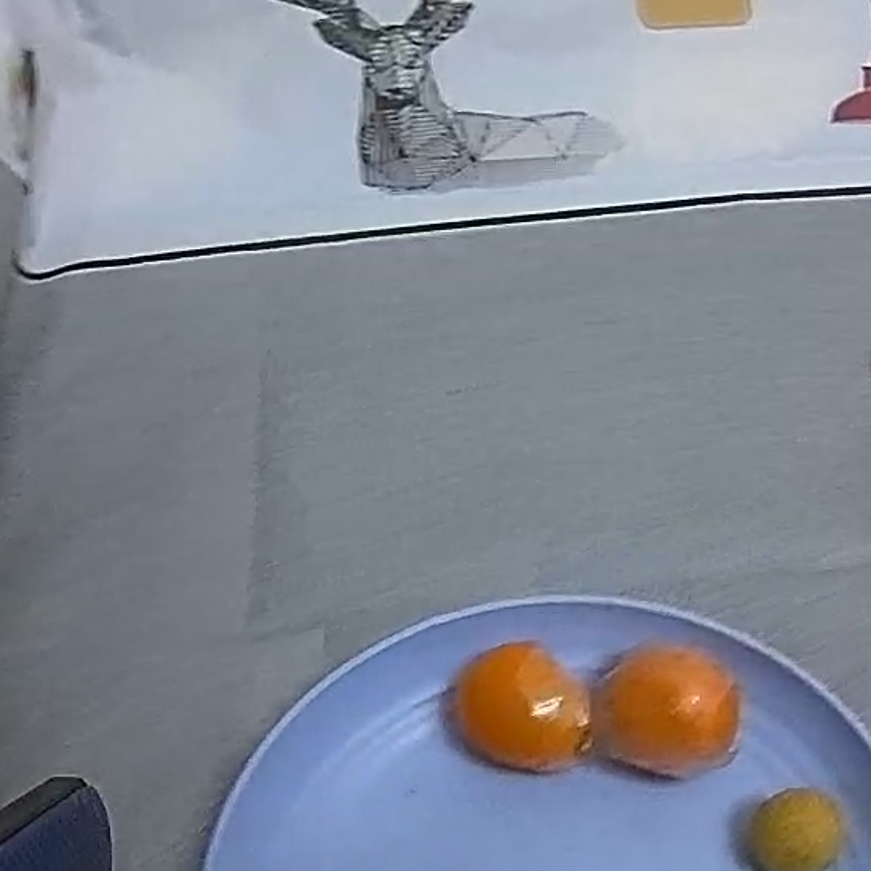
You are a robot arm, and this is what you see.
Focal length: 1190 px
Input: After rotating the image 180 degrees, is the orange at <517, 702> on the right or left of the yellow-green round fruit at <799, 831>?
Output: Right.
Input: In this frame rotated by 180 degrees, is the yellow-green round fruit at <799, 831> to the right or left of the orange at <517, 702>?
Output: Left.
